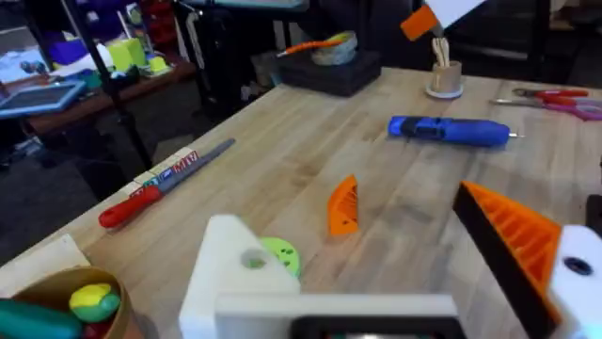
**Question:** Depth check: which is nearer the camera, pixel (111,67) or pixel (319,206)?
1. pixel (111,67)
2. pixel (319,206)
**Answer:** 2.

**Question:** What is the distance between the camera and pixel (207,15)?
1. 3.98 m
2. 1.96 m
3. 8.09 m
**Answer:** 2.

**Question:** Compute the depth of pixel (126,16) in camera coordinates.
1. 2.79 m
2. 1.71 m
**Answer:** 2.

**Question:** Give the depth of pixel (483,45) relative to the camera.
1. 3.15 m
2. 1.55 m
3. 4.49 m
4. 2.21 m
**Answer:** 2.

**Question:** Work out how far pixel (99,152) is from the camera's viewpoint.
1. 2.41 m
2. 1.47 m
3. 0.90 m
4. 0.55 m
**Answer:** 2.

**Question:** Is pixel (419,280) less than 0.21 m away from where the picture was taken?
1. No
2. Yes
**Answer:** 1.

